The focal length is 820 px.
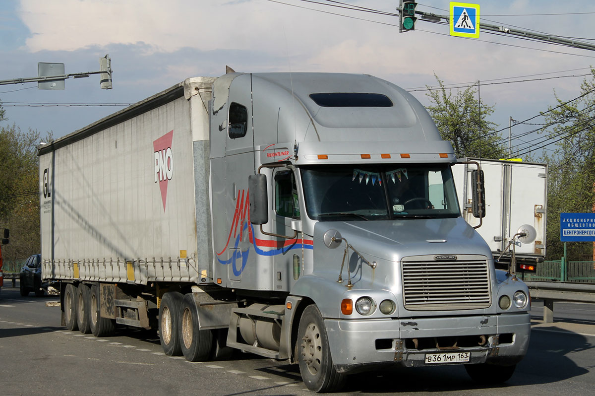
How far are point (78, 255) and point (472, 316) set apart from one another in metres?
12.0

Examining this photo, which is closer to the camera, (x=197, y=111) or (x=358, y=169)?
(x=358, y=169)

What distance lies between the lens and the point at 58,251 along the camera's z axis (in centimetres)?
2030

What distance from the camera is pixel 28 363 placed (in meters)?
12.4

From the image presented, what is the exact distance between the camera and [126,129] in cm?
1543

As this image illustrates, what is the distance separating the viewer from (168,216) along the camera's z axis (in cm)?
1330

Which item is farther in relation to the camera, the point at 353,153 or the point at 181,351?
the point at 181,351

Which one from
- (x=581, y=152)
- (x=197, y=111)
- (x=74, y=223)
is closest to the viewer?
(x=197, y=111)

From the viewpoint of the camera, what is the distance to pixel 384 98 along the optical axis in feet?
34.6

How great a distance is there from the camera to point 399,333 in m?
8.27

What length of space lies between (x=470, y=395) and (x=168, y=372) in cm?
429

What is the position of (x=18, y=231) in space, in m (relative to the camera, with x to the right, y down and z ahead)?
(-24.34, 2.96, 71.56)

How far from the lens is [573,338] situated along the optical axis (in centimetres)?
1452

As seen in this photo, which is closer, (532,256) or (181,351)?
(181,351)

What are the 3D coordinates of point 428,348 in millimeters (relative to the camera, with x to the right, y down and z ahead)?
(1348, 1547, 8445)

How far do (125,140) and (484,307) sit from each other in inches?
352

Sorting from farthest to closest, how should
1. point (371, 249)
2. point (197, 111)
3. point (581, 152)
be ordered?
point (581, 152) > point (197, 111) > point (371, 249)

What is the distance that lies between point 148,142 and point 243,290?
4.06m

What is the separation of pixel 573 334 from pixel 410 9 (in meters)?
7.79

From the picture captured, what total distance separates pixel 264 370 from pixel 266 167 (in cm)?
292

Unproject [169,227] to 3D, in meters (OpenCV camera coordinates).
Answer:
(-2.06, 0.48, 13.27)

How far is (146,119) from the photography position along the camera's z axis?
47.3ft

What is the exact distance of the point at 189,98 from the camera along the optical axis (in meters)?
12.3
